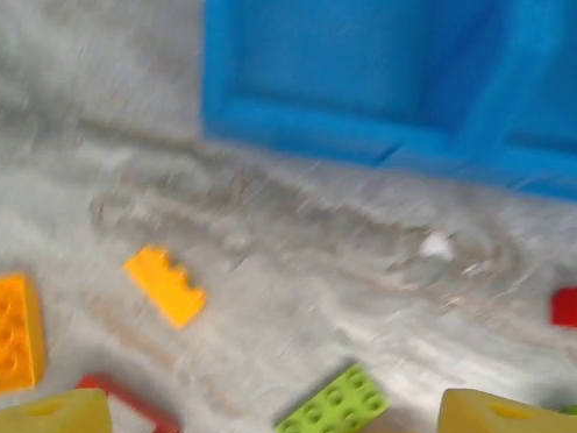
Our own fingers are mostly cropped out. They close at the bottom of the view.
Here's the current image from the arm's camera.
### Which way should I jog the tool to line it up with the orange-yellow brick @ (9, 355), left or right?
Going by the photo, left.

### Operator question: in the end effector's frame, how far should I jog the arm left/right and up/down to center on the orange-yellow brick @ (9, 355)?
It's 5.7 inches to the left and 3.6 inches down.

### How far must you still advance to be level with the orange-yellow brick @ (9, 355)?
5.1 inches ahead.

